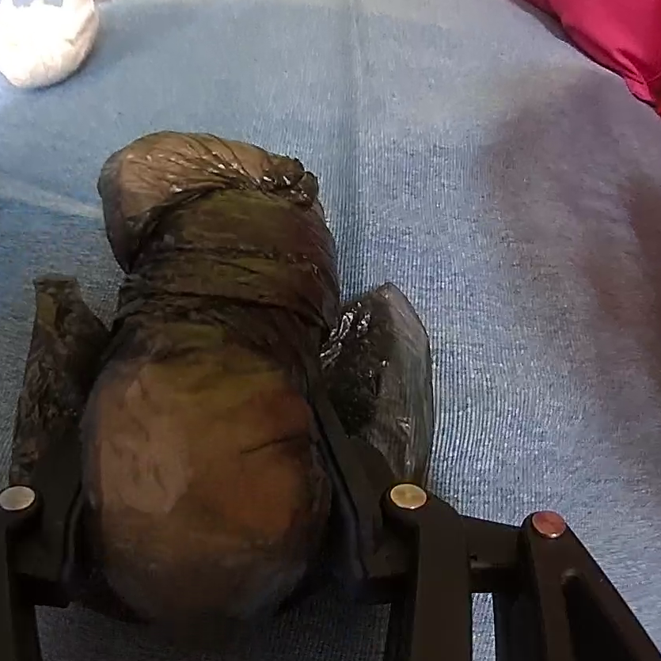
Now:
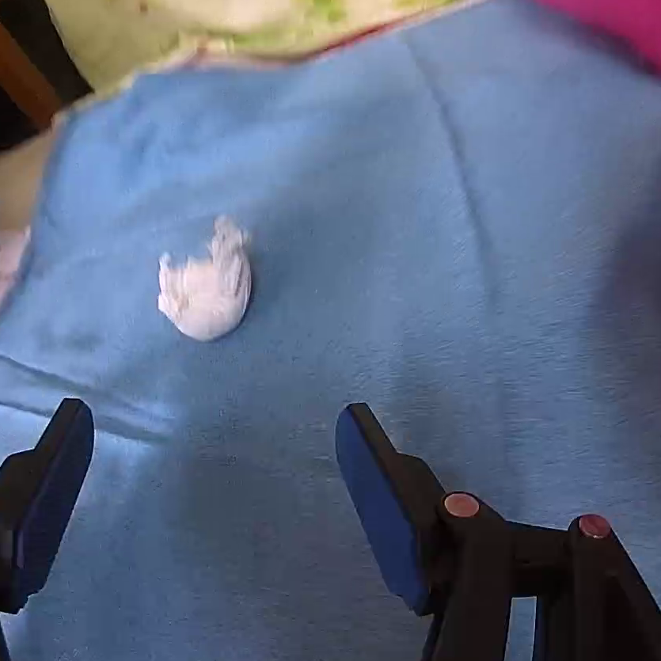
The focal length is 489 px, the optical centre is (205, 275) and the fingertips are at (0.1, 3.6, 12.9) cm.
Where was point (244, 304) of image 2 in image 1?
[80, 56]
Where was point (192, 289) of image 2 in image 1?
[29, 27]
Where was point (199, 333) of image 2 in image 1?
[18, 76]
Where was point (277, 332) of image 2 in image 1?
[107, 91]
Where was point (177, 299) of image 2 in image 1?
[9, 35]
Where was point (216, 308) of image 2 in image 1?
[48, 51]
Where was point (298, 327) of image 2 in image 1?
[134, 90]
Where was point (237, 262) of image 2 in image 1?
[89, 7]
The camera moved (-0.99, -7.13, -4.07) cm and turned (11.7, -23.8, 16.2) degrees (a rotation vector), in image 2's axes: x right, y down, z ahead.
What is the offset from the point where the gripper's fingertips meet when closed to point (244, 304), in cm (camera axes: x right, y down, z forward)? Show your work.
Same point in image 1: (80, 56)
Lens distortion: too large to triangulate
Depth ≈ 29.7 cm
Right of the camera = (x − centre x) × depth ÷ focal length = (244 − 205) × 29.7 ÷ 489 = 2.4 cm
Down from the camera = (y − centre y) × depth ÷ focal length = (304 − 275) × 29.7 ÷ 489 = 1.8 cm
From the fingertips = (right, down, depth) − fingertips = (2.4, 1.8, 29.7) − (0.1, 3.6, 12.9) = (2.3, -1.8, 16.8) cm
Would the fingertips close on that exact spot? no
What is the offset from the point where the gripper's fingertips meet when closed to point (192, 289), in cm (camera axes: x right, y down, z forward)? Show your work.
Same point in image 1: (29, 27)
Lens distortion: too large to triangulate
Depth ≈ 30.0 cm
Right of the camera = (x − centre x) × depth ÷ focal length = (192 − 205) × 30.0 ÷ 489 = -0.8 cm
Down from the camera = (y − centre y) × depth ÷ focal length = (289 − 275) × 30.0 ÷ 489 = 0.9 cm
From the fingertips = (right, down, depth) − fingertips = (-0.8, 0.9, 30.0) − (0.1, 3.6, 12.9) = (-0.9, -2.7, 17.1) cm
Would the fingertips close on that exact spot? no
